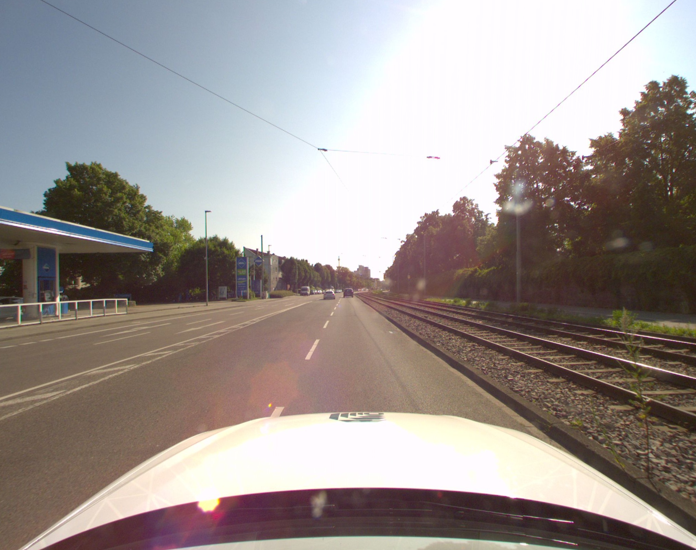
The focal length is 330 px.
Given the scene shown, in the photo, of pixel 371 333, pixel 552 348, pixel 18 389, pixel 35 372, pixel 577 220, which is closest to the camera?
pixel 18 389

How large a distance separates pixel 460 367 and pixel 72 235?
2243 centimetres

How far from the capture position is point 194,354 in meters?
8.09

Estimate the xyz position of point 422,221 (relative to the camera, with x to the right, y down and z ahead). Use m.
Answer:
(15.42, -10.78, 68.96)

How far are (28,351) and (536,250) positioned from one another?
29.7 m

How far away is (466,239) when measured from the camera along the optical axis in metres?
55.7

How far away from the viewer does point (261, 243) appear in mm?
57739

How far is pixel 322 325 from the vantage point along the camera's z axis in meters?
14.0

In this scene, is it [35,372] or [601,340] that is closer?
[35,372]

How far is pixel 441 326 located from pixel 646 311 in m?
10.4

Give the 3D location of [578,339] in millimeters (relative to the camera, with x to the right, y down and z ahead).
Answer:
(6713, 1866, 9552)

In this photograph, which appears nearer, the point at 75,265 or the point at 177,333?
the point at 177,333

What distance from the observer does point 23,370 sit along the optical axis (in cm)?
693

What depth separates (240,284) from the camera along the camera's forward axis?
5315 centimetres

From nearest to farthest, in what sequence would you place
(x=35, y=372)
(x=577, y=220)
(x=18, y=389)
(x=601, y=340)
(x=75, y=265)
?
(x=18, y=389), (x=35, y=372), (x=601, y=340), (x=577, y=220), (x=75, y=265)

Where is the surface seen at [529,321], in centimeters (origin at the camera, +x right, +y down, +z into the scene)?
(810, 207, 1466)

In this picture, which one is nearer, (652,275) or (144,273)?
(652,275)

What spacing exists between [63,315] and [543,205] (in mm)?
39427

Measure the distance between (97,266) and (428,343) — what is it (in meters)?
41.3

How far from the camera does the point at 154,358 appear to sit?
7631mm

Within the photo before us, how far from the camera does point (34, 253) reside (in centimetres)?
2079

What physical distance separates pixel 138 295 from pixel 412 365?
60794 mm

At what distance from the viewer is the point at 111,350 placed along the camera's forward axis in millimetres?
9245
